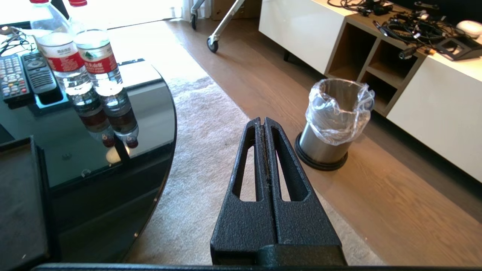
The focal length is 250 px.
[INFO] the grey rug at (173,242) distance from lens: 78.9 cm
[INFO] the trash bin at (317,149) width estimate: 20.2 cm
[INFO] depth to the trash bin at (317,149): 98.8 cm
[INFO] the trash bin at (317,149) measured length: 36.3 cm
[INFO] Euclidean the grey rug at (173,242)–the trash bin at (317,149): 62.7 cm
